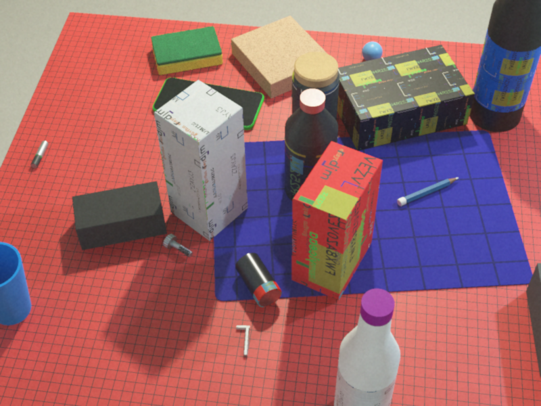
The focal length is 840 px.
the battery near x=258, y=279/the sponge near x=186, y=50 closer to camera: the battery
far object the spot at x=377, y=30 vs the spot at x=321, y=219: the spot at x=377, y=30
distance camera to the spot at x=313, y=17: 2.3 m
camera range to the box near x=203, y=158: 1.0 m
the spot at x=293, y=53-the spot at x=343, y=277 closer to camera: the spot at x=343, y=277
